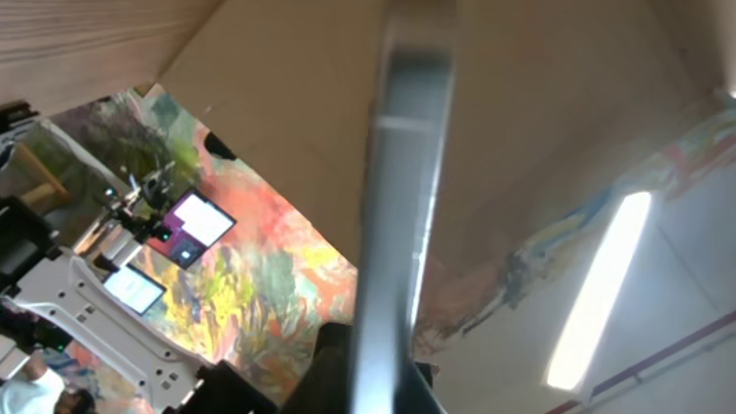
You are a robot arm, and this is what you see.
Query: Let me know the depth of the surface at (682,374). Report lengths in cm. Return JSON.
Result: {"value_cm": 273.0}
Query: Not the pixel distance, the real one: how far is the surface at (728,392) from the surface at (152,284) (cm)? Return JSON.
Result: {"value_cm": 345.5}
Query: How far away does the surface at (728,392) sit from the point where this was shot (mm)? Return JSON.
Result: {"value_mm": 2661}
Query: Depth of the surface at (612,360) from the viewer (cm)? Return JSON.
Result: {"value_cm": 284.3}
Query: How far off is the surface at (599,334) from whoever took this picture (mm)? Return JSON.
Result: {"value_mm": 2763}
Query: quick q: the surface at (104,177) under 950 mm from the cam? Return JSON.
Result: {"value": false}
